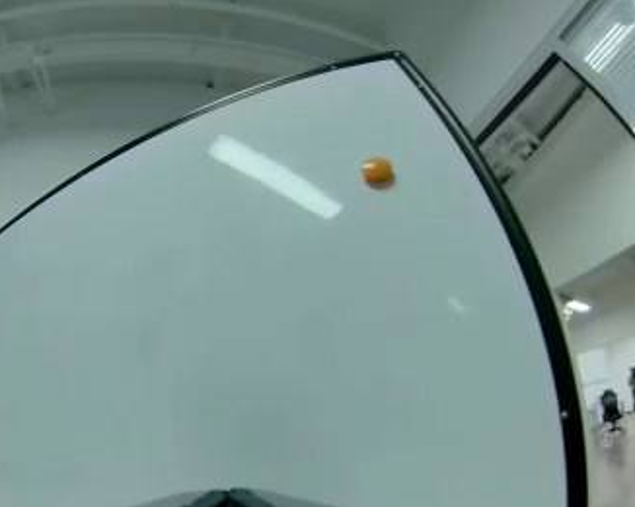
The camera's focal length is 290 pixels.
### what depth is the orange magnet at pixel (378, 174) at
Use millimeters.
The depth is 302 millimeters.

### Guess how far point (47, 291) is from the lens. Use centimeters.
It's about 31.3 centimeters away.

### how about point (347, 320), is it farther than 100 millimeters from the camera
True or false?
true

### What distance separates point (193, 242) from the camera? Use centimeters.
30.3 centimeters, roughly.

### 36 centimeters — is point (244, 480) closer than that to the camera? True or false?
true

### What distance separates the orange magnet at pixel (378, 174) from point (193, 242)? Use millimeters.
Somewhere around 200 millimeters.

